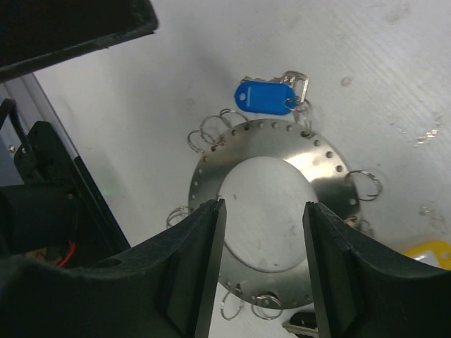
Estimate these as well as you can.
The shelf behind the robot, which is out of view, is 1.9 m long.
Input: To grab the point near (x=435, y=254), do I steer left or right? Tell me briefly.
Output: Hmm, right.
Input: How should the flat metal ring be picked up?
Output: Grip it gently by its flat band and lift slowly, so the small wire rings around it don't snag.
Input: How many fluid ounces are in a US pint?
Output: There are 16 US fluid ounces in a US pint.
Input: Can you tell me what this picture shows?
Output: A black two-fingered gripper is above a pale surface with a flat metal ring that has small wire rings around its edge, along with a blue key tag and part of something yellow.
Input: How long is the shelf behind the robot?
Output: 1.9 m
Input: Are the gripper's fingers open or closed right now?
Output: They are open.
